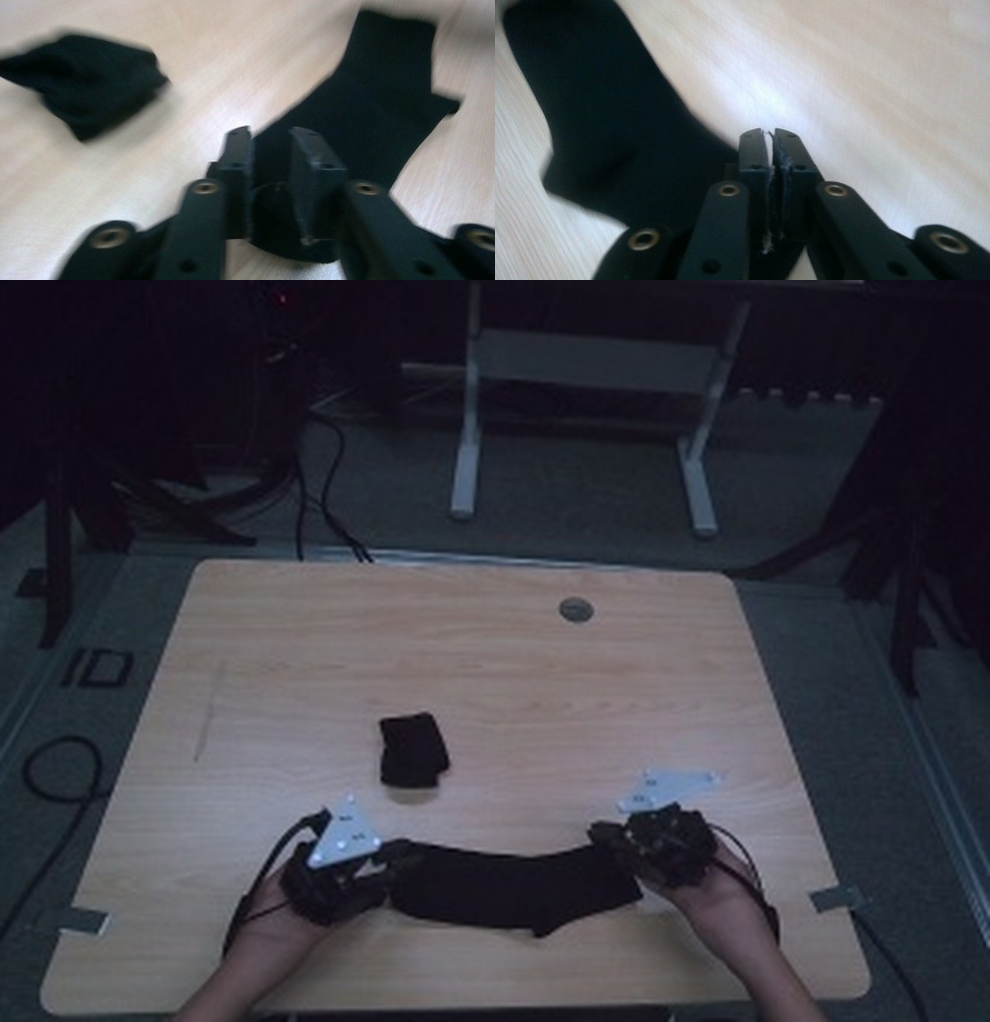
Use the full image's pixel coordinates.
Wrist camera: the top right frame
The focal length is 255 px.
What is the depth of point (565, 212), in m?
0.143
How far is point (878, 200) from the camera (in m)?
0.143
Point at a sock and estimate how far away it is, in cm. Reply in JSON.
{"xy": [618, 134], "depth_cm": 16.1}
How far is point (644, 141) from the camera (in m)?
0.158
